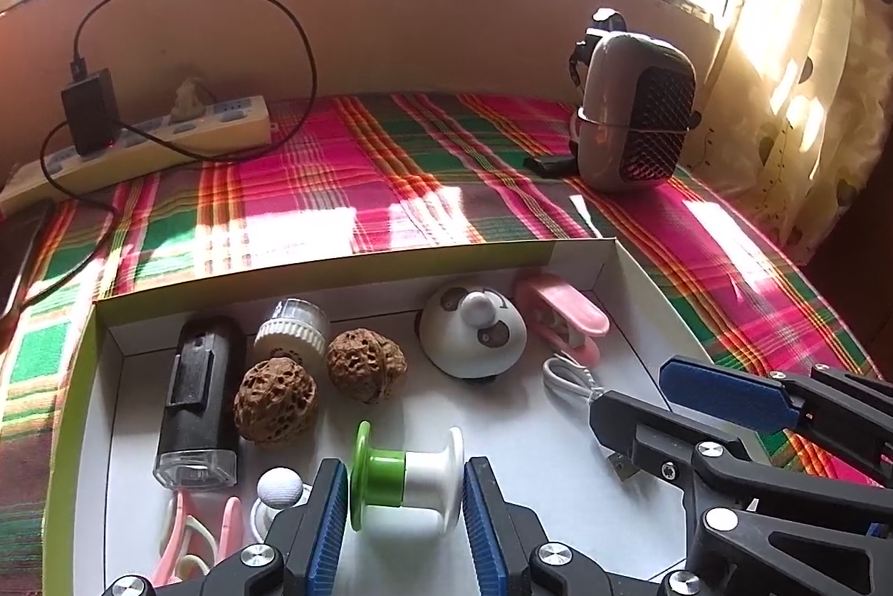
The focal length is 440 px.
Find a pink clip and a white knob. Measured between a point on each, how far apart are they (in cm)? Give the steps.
Pink clip: at (551, 307), depth ≈ 18.0 cm
White knob: at (480, 310), depth ≈ 16.7 cm
Gap across the image ≈ 3.4 cm
Depth gap = 18.0 − 16.7 = 1.3 cm
Straight-line distance = √(gap across the image² + depth gap²) = √(3.4² + 1.3²) = 3.6 cm
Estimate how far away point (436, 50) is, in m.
0.40
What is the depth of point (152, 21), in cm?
27.8
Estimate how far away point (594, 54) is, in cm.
23.7
